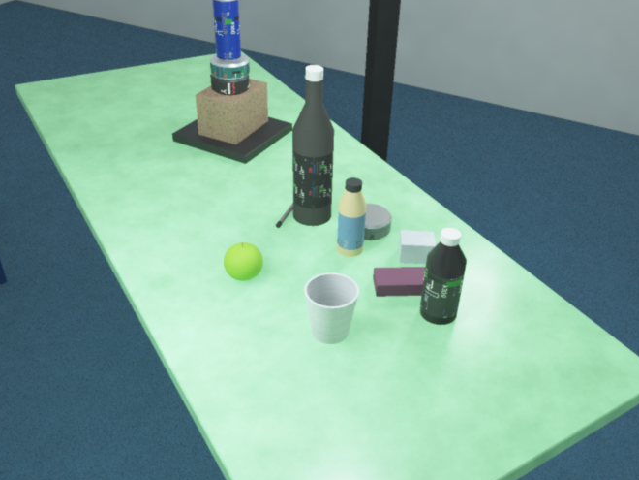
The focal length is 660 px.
depth reading for the box at pixel (x=415, y=246) (meters):
1.173
range the bottle at pixel (x=351, y=219) to the box at pixel (x=415, y=246) (meters):
0.124
pixel (x=226, y=63) vs the bottle at pixel (x=351, y=219) farther:
pixel (x=226, y=63)
Euclidean pixel (x=316, y=314)–pixel (x=226, y=63) (meters):
0.700
pixel (x=137, y=130) distance from lens (meters):
1.594
depth at pixel (x=356, y=444) (meters):
0.876
straight-line distance pixel (x=356, y=444) to pixel (x=632, y=469) (meters):
1.132
